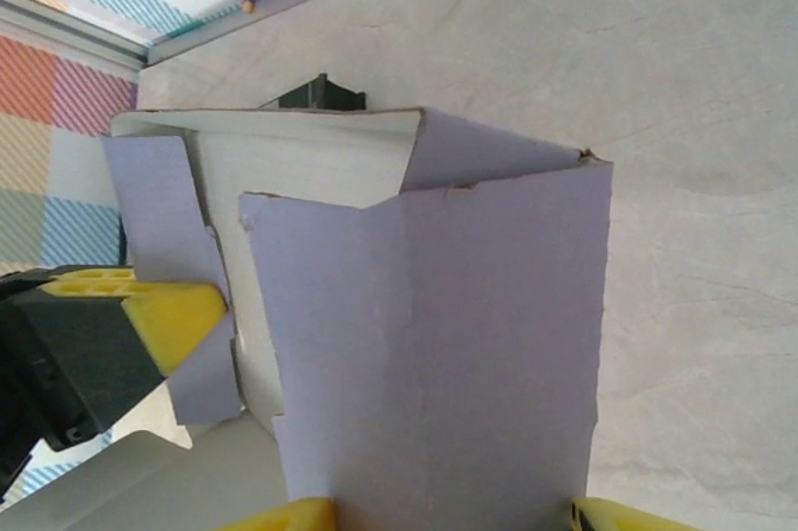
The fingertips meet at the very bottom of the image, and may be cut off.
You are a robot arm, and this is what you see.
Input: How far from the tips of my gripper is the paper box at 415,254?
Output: The Euclidean distance from the gripper fingertips to the paper box at 415,254 is 5.2 centimeters.
